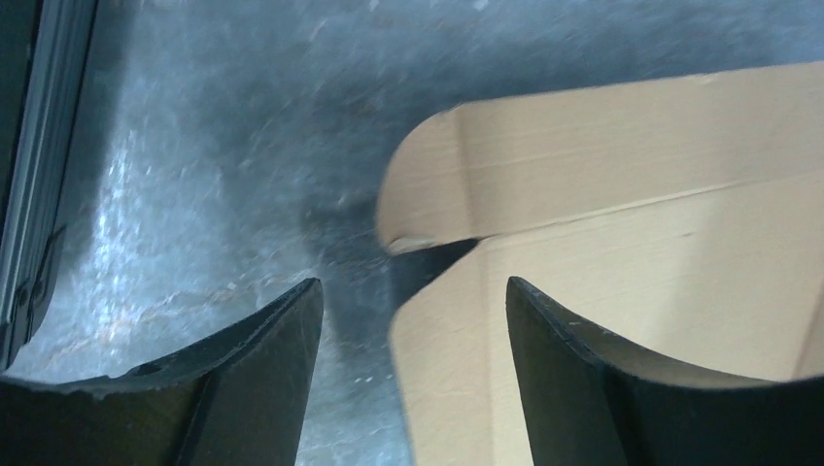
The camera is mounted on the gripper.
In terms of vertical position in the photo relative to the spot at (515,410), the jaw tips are further up.
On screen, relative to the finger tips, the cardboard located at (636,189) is higher.
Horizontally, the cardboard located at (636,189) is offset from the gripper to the right.
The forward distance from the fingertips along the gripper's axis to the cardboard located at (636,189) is 2.3 in.
